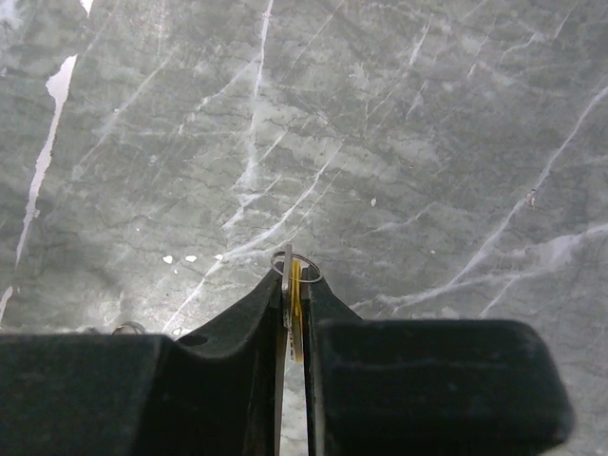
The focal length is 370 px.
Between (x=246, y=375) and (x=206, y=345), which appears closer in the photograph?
(x=206, y=345)

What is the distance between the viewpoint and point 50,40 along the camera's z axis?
0.163 meters

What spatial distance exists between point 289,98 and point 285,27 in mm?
29

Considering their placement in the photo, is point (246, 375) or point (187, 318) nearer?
point (246, 375)

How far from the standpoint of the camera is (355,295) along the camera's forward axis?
17.1 cm

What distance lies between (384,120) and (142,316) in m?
0.144

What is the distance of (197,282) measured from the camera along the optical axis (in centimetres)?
17.4

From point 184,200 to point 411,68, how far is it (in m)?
0.114

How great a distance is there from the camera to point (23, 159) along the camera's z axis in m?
0.170

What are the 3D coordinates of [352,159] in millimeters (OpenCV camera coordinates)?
(18, -29, 163)

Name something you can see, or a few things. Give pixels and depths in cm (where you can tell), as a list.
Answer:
- yellowish-tan key (296, 285): 11.9 cm
- small silver ring (295, 264)

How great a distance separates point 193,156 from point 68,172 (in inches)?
2.34

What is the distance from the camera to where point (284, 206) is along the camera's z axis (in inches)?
6.58

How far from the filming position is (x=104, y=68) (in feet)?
0.536

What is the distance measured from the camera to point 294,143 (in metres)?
0.163

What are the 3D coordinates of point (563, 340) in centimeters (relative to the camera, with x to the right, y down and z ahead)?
(11.5, 5.2, 16.8)

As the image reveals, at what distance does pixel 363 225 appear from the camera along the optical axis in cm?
16.6

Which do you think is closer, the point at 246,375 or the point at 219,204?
the point at 246,375
